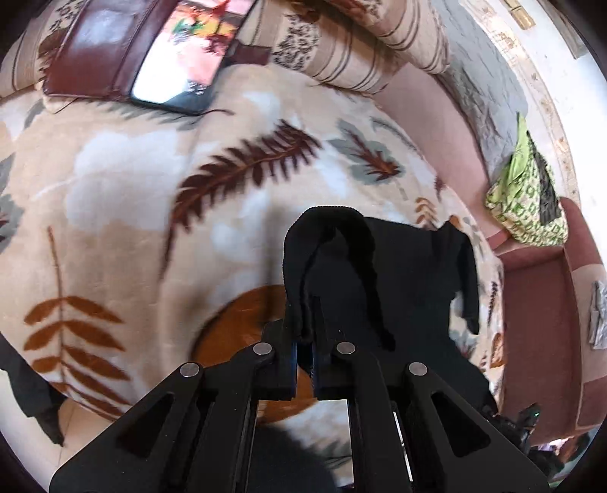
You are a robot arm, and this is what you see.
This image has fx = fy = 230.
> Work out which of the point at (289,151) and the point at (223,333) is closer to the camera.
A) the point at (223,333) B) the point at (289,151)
A) the point at (223,333)
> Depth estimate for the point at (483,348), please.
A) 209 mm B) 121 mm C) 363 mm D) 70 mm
C) 363 mm
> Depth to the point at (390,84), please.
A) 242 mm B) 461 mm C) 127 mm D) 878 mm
B) 461 mm
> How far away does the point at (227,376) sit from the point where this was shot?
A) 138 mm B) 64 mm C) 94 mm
B) 64 mm
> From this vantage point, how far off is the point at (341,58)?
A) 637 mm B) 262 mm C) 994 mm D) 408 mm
B) 262 mm
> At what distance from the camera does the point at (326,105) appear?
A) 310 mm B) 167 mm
A) 310 mm
